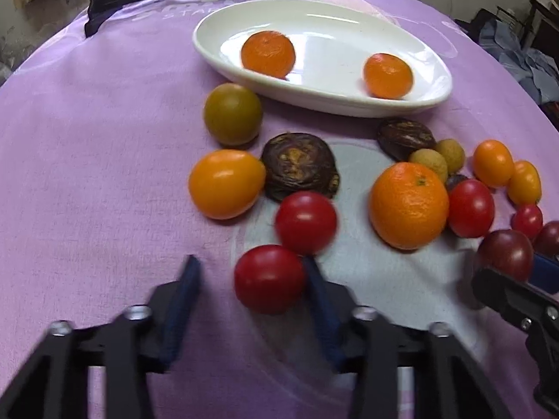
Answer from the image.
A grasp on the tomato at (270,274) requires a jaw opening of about 29 millimeters.
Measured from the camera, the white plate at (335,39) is 264 millimeters away.
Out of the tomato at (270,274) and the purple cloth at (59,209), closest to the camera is the tomato.
